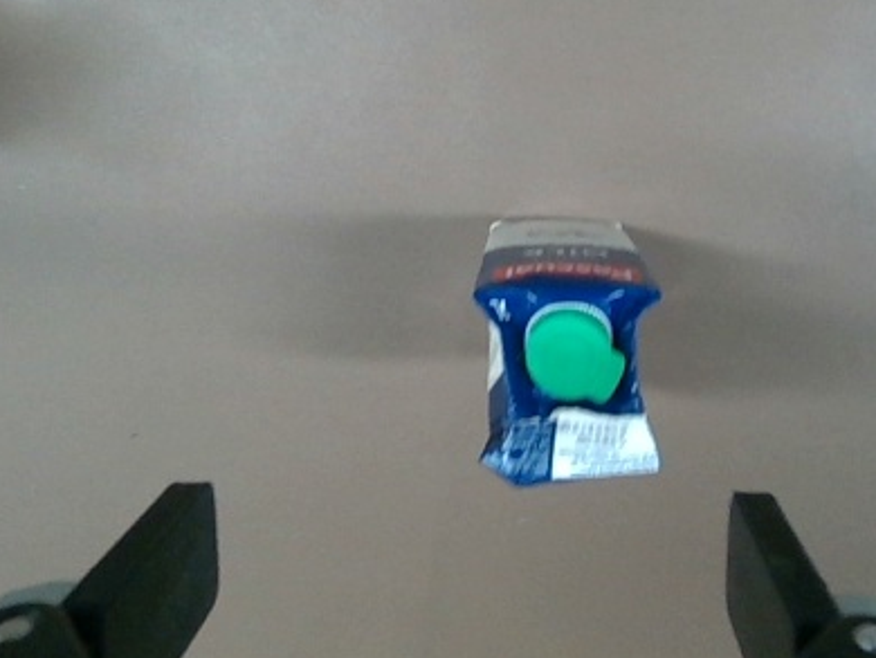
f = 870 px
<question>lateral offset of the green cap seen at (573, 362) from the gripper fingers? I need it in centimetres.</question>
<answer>2.6 to the right</answer>
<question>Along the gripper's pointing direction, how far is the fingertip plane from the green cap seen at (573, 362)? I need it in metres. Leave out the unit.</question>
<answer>0.148</answer>
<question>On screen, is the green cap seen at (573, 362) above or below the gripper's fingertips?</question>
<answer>above</answer>
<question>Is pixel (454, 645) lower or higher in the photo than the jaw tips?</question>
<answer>lower</answer>
